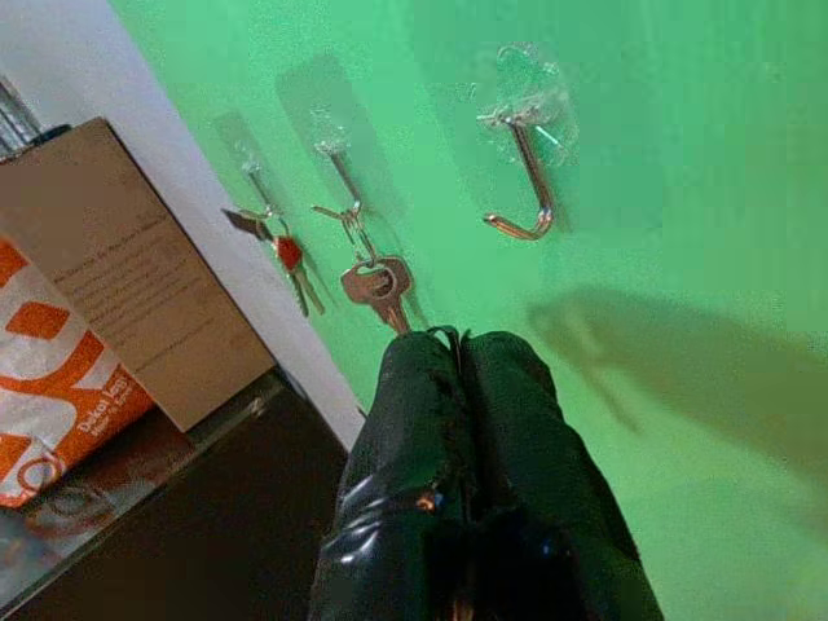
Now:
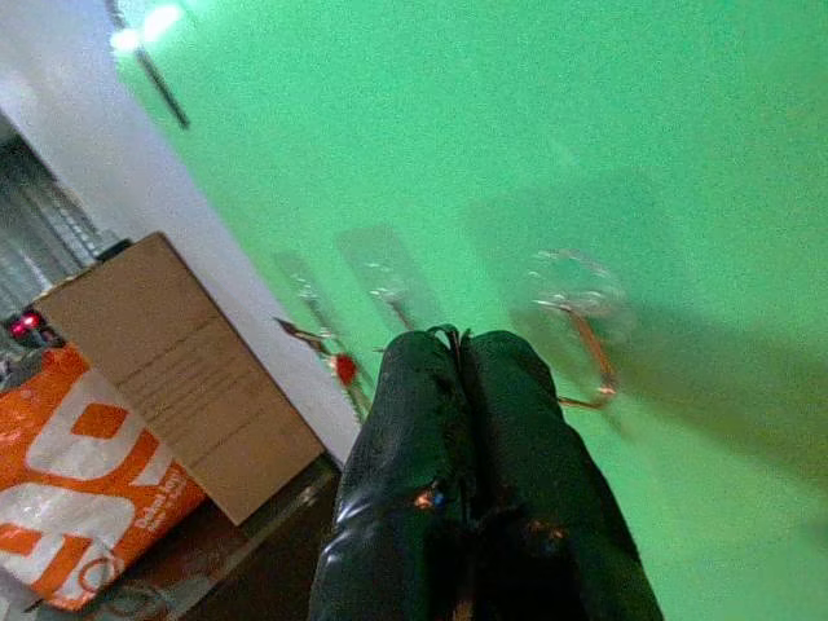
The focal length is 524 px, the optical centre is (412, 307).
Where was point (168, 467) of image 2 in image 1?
[113, 372]
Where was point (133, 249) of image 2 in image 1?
[72, 135]
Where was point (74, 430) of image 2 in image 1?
[9, 328]
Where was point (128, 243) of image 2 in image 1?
[66, 128]
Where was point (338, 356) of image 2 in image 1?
[282, 239]
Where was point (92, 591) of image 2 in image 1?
[32, 490]
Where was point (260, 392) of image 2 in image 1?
[210, 301]
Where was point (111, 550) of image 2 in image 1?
[53, 451]
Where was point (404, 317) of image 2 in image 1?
[345, 174]
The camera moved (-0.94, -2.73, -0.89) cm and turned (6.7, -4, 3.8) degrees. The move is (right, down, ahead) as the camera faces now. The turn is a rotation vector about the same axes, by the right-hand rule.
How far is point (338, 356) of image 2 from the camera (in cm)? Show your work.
Same point in image 1: (282, 239)
Lens distortion: small
Without the rotation = (282, 239) rotated by (-6.7, 4, -3.8) degrees = (319, 309)
Shift in y = 309 - 356 = -47 px
Pixels from centre = 309 - 307 = 2 px
Depth = (focal length * move down - pixels from centre * move ahead) / shift = (524 * (-2.73) - 2 * (-0.89)) / (-47) = (-1430.52 - (-1.78)) / (-47) = -1428.74 / (-47) = 30.4 cm
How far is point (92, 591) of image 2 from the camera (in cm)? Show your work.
Same point in image 1: (32, 490)
Lens distortion: small
Without the rotation = (32, 490) rotated by (-6.7, 4, -3.8) degrees = (83, 576)
Shift in y = 576 - 591 = -15 px
Pixels from centre = 576 - 307 = 269 px
Depth = (focal length * move down - pixels from centre * move ahead) / shift = (524 * (-2.73) - 269 * (-0.89)) / (-15) = (-1430.52 - (-239.41)) / (-15) = -1191.11 / (-15) = 79.4 cm
